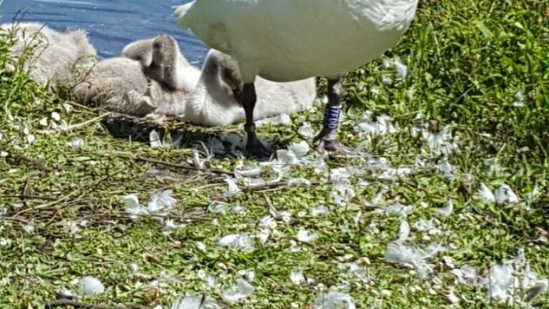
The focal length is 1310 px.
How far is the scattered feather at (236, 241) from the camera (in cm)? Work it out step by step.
Edges: (219, 239), (253, 244)
Actual size ≈ 14.1 cm
Size in pixels = sqrt((253 - 219)^2 + (244 - 239)^2) = 34 px
Distance from the camera = focal length * actual size / size in pixels = 1310 * 14.1 / 34 = 543.3 cm
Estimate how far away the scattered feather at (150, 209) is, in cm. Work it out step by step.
Edges: (122, 208), (175, 201)
Actual size ≈ 22.9 cm
Size in pixels = sqrt((175 - 122)^2 + (208 - 201)^2) = 53 px
Distance from the camera = focal length * actual size / size in pixels = 1310 * 22.9 / 53 = 566.0 cm
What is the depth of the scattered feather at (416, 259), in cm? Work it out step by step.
Edges: (386, 248), (432, 267)
Actual size ≈ 20.3 cm
Size in pixels = sqrt((432 - 386)^2 + (267 - 248)^2) = 50 px
Distance from the camera = focal length * actual size / size in pixels = 1310 * 20.3 / 50 = 531.9 cm
